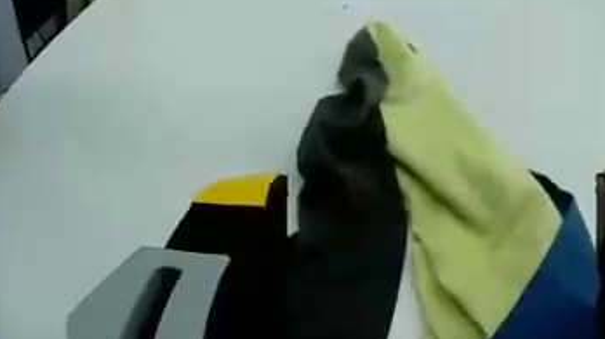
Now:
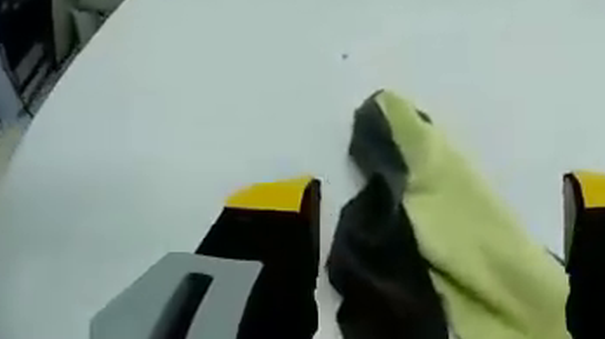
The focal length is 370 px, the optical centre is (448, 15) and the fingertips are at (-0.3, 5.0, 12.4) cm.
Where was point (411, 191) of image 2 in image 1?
[388, 102]
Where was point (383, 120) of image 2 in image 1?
[371, 44]
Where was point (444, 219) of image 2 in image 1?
[418, 126]
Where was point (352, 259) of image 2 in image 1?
[319, 139]
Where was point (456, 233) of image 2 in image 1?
[430, 140]
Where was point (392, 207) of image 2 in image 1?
[364, 101]
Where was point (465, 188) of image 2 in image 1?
[444, 104]
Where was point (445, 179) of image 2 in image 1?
[425, 95]
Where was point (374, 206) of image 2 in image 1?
[349, 99]
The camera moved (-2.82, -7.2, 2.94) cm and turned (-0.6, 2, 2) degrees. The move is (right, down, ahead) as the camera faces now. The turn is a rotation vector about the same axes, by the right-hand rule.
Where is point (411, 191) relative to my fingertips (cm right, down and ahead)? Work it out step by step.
Match in image 1: (388, 102)
Lens distortion: too large to triangulate
Estimated depth ~ 28.0 cm
Right of the camera ~ -3.1 cm
Down from the camera ~ 14.6 cm
From the fingertips = (right, down, depth) - fingertips = (-3.1, 14.6, 28.0) - (-0.3, 5.0, 12.4) = (-2.8, 9.6, 15.6) cm
Between the fingers? no
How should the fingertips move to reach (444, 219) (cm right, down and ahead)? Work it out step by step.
Match in image 1: (418, 126)
Lens distortion: too large to triangulate
Estimated depth ~ 25.2 cm
Right of the camera ~ -0.3 cm
Down from the camera ~ 15.7 cm
From the fingertips = (right, down, depth) - fingertips = (-0.3, 15.7, 25.2) - (-0.3, 5.0, 12.4) = (0.0, 10.7, 12.8) cm
Between the fingers? no
